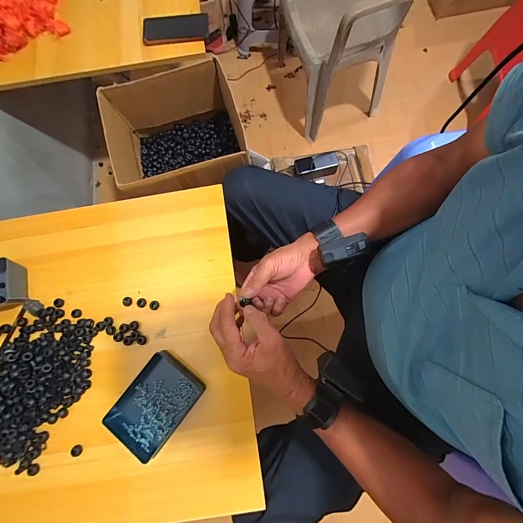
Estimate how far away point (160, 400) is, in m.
0.48
